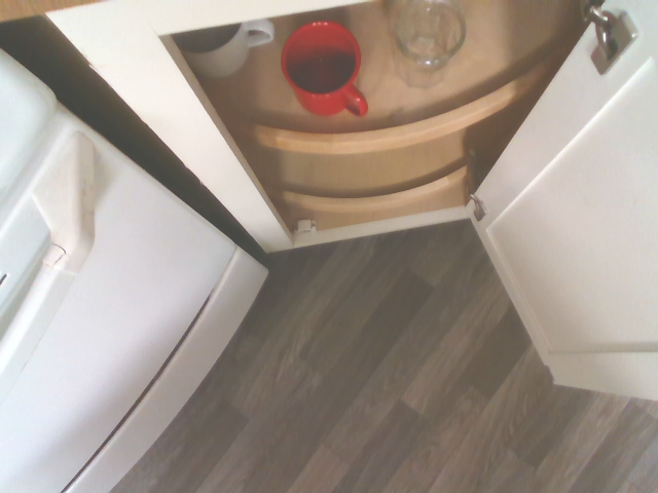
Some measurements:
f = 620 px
Q1. Between pixel [593, 403] and the white mug seen at [221, 47], which is at greater depth?
A1. My answer is pixel [593, 403].

Q2. If I'm looking through this camera, how far away is pixel [565, 407]?
A2. 1.120 m from the camera.

Q3. nearer the camera? pixel [462, 36] or pixel [422, 454]
A3. Pretty sure it's pixel [462, 36].

Q4. Estimate how far from the lens pixel [605, 397] is.
A4. That's 1.117 m.

Q5. How far apart are pixel [593, 403] and the white mug seen at [221, 47] in real space, point to point?
A5. roughly 0.878 m

Q6. distance from camera to pixel [293, 345]?
A6. Roughly 1.165 m from the viewpoint.

Q7. How far is pixel [422, 454] away from pixel [605, 397]?
A7. Close to 0.340 m.

